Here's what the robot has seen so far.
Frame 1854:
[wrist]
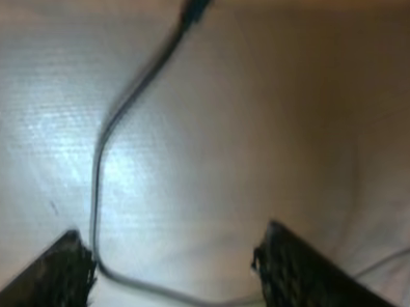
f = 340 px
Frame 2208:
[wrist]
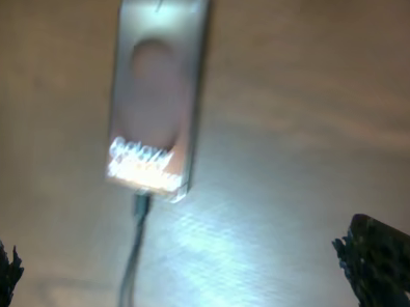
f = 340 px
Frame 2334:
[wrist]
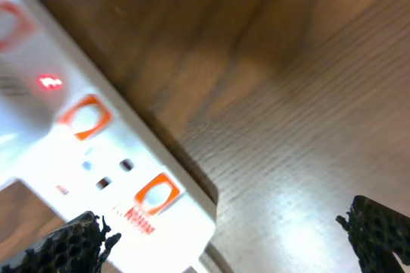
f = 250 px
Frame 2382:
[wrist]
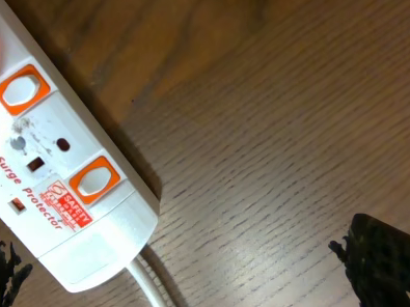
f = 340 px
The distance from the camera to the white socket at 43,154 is 16cm.
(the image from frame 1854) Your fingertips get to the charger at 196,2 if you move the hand 2cm right, 6cm up and 14cm forward.
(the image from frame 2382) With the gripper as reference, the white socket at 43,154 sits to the left.
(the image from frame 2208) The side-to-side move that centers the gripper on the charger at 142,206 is 2cm left.
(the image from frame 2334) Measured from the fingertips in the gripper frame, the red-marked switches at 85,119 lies 7cm left, 3cm up and 4cm forward.
